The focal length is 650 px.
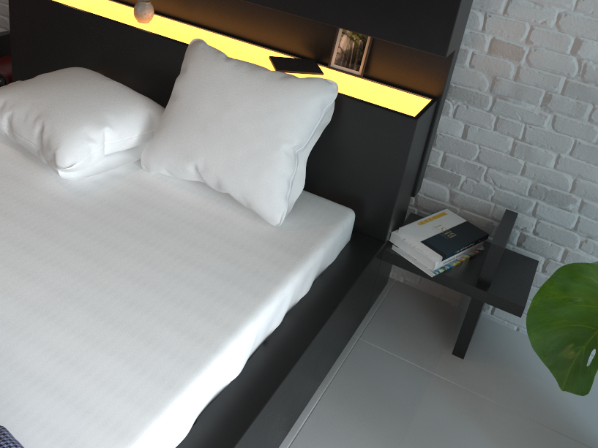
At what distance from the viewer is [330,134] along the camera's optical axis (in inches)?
79.3

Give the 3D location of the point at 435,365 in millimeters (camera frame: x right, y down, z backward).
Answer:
(437, 452, -2160)

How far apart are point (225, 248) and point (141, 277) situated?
253mm

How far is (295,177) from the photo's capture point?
1.96m

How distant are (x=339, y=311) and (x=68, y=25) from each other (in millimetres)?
1451

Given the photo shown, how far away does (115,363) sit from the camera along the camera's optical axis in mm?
1369

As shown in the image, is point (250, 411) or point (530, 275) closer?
point (250, 411)

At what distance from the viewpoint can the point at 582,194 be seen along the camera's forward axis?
205 cm

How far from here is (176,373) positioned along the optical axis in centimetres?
138

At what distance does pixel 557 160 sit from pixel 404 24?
0.65 meters

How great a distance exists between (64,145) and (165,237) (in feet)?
1.37

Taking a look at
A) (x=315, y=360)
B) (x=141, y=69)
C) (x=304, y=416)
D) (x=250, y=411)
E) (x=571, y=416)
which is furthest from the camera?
(x=141, y=69)

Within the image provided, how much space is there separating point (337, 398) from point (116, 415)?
34.0 inches

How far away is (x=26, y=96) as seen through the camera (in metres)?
1.98

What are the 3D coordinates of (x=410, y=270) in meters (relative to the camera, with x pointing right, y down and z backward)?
(0.35, 0.14, -2.10)

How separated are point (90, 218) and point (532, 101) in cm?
136

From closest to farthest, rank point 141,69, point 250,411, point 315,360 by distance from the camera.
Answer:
point 250,411, point 315,360, point 141,69

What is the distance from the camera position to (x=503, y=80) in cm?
200

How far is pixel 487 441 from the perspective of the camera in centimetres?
194

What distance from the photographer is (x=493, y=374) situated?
2.17m

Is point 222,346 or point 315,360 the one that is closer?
point 222,346

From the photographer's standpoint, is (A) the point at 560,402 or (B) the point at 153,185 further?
(A) the point at 560,402

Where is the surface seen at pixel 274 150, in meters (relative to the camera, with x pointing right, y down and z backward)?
(-0.07, -0.21, -1.83)
